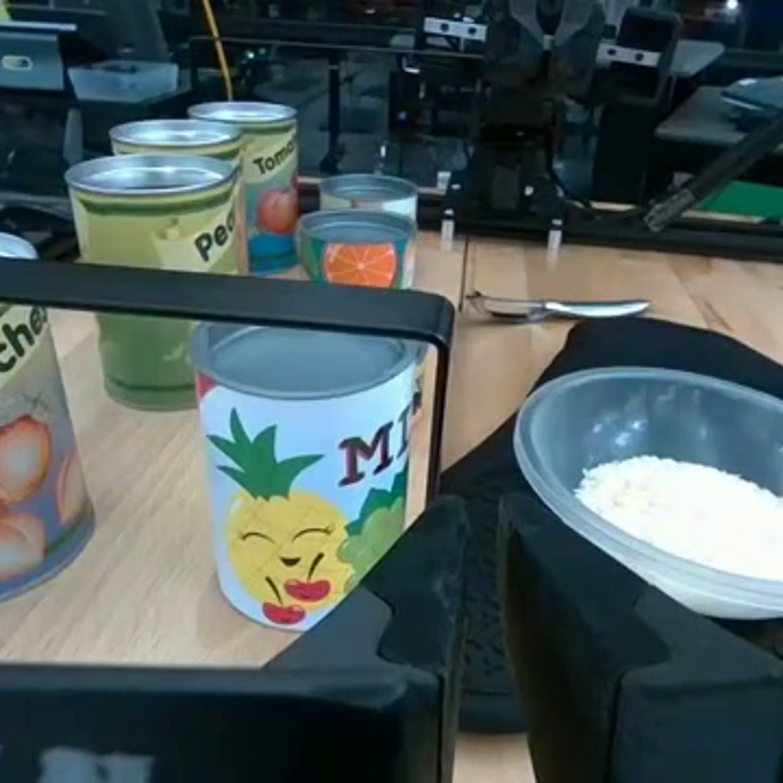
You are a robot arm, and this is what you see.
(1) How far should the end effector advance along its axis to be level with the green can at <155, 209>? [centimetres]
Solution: 18.7 cm
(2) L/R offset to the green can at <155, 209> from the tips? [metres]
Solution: 0.111 m left
